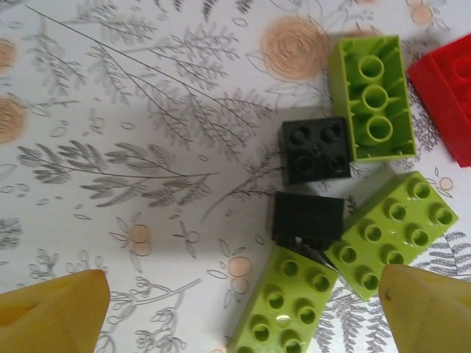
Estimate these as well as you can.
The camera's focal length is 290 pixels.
gripper move toward the studded lime brick at 282,312: 1.9 cm right, 4.5 cm down and 2.4 cm forward.
forward reach from the gripper tips to the upside-down lime brick at 373,99: 8.4 cm.
Hand cam up/down from the tool axis for the upside-down lime brick at 373,99: Up.
the upside-down lime brick at 373,99 lateral position vs fingertips: 6.9 cm right.
